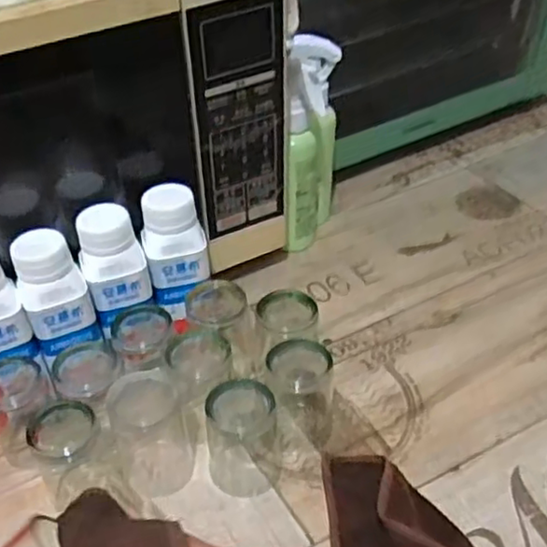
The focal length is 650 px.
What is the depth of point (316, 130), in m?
0.57
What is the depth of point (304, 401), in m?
0.46
